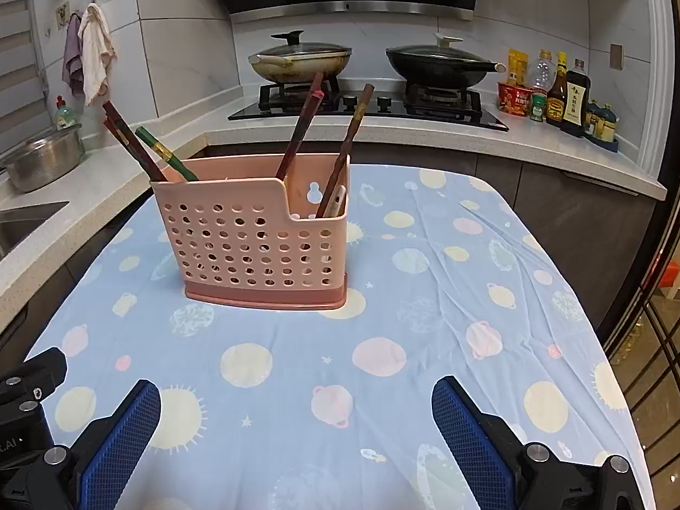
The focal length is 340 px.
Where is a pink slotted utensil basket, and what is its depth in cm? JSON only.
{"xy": [241, 251], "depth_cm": 31.8}
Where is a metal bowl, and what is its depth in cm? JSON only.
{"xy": [42, 160], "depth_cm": 64.1}
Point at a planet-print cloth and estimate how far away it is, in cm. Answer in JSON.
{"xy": [296, 492], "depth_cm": 21.2}
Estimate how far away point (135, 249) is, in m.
0.47
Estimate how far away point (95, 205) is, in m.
0.49
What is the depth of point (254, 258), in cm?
32.1
